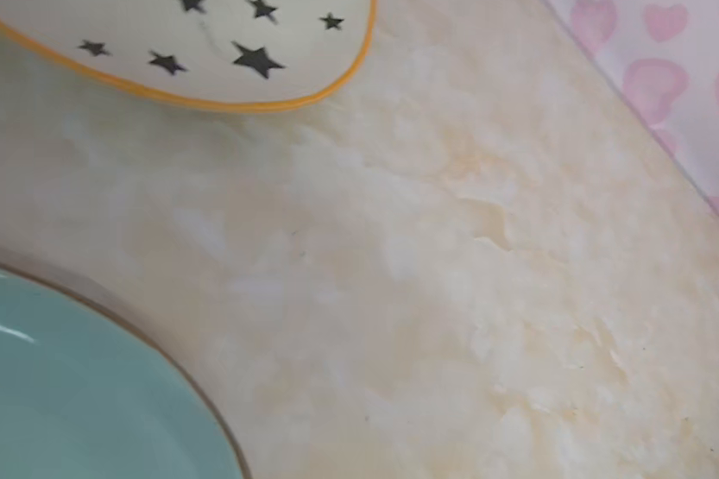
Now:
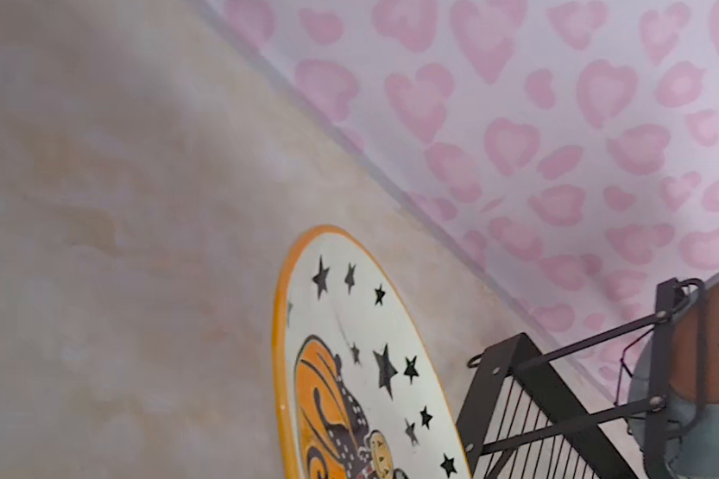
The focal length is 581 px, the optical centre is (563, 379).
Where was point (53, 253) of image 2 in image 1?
[464, 244]
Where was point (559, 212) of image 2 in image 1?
out of view
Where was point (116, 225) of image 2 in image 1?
[506, 219]
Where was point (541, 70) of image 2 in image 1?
out of view
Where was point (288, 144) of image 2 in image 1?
[625, 145]
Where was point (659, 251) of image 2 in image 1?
out of view
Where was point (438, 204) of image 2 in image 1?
out of view
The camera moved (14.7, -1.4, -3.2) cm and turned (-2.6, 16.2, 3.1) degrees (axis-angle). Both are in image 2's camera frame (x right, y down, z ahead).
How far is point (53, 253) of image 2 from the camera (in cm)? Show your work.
Same point in image 1: (464, 244)
Lens distortion: small, but non-square pixels can throw off triangulation
Depth ≈ 34.8 cm
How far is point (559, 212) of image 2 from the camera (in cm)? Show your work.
Same point in image 1: out of view, so can't triangulate
Depth ≈ 67.3 cm
